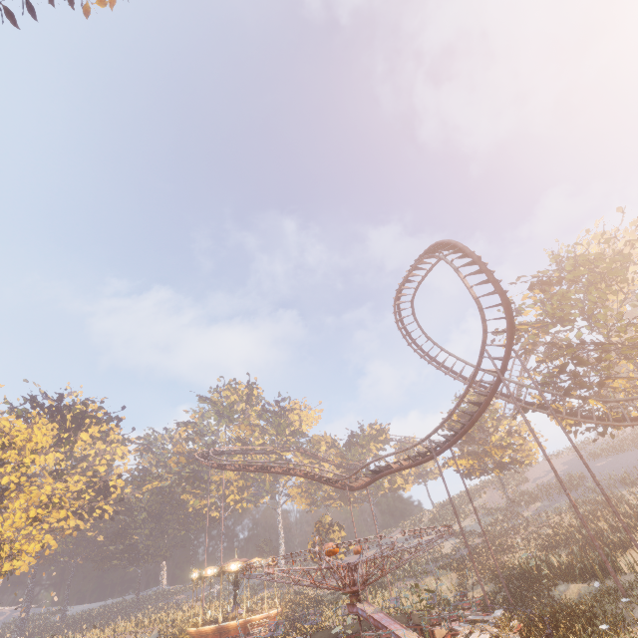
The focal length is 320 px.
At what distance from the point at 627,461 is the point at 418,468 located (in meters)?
32.7

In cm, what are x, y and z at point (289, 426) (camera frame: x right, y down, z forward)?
(-660, 2406, 7162)

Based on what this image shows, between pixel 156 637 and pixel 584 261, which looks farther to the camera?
pixel 156 637

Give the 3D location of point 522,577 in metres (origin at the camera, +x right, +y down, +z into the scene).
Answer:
(12.78, 16.22, 20.00)

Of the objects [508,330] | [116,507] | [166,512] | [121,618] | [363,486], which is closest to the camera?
[508,330]

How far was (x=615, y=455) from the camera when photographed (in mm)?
50406

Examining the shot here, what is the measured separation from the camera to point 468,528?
46.0 m

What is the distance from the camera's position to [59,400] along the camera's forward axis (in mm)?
51969

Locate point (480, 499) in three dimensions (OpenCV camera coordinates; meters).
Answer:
(29.18, 32.60, 57.47)

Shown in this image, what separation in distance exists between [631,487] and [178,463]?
6611 centimetres

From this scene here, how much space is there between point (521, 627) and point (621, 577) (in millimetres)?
9841

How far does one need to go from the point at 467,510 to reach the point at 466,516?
110 inches

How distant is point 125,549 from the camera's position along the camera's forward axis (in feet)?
183

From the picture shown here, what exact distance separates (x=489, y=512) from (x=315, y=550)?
4925 cm

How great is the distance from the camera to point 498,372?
18750 millimetres

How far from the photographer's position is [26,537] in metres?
27.2

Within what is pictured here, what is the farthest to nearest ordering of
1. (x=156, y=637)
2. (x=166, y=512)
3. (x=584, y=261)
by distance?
1. (x=166, y=512)
2. (x=156, y=637)
3. (x=584, y=261)

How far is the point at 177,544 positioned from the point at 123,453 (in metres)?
22.9

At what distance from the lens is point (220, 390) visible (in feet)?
249

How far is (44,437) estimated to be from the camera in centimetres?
3178

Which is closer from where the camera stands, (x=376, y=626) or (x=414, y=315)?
(x=376, y=626)

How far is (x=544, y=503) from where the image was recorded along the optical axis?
41844 millimetres

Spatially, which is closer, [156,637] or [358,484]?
[358,484]
